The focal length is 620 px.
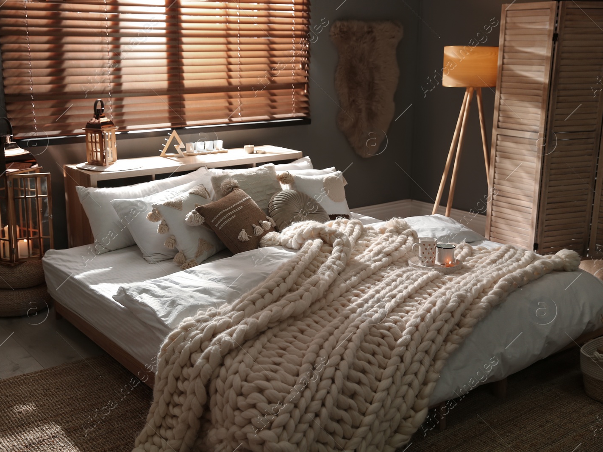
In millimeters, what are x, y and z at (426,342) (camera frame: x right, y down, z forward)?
(423, 396, 2111)

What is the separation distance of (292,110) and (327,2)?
0.84m

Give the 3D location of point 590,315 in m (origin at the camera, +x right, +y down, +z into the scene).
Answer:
(1.21, 0.38, 2.62)

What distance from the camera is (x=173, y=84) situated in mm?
3995

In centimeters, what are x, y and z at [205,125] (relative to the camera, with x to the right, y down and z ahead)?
(-65, -68, 418)

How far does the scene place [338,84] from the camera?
15.6ft

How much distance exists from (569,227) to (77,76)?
328 cm

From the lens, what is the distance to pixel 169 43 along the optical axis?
3.91 m

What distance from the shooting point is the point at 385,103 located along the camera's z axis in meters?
5.03

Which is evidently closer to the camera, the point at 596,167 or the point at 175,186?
the point at 175,186

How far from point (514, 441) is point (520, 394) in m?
0.37

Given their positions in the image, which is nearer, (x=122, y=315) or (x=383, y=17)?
(x=122, y=315)

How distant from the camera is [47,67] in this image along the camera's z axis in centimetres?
349

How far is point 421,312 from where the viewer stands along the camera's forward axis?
223 cm

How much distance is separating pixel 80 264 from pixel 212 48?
1797 mm

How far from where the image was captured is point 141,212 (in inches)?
125

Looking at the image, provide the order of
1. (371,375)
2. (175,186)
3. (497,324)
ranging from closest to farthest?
(371,375), (497,324), (175,186)

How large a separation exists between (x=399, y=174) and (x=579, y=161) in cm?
163

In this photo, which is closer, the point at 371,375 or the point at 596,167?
the point at 371,375

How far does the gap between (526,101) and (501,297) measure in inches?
82.8

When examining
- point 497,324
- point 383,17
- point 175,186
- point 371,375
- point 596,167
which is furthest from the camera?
point 383,17

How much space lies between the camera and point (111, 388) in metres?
2.62

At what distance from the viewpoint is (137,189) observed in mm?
3388
